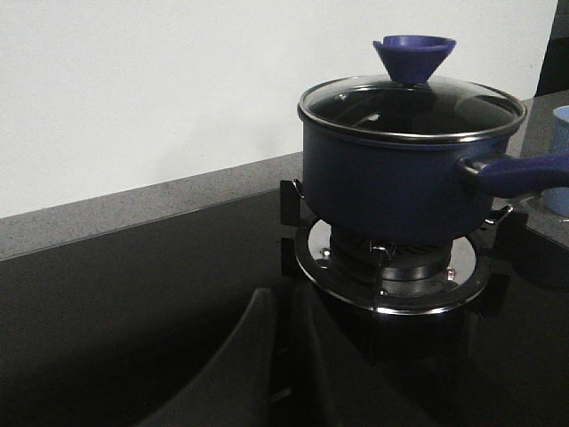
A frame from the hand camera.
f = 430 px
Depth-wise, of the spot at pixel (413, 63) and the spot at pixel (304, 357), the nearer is the spot at pixel (304, 357).
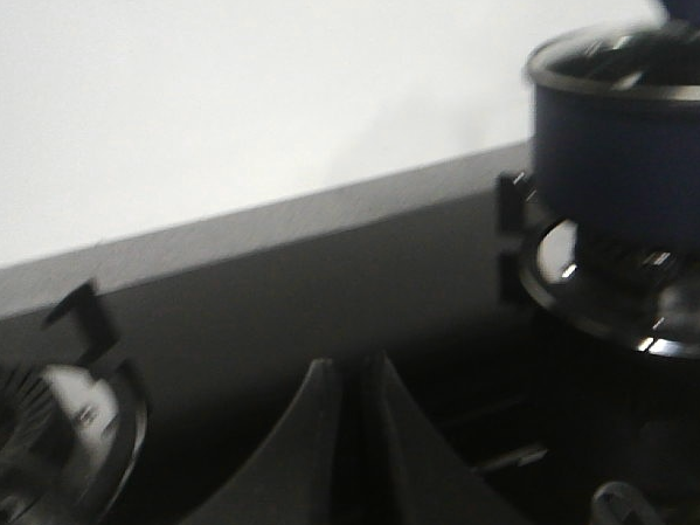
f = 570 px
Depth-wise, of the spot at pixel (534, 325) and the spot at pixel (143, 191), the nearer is the spot at pixel (534, 325).
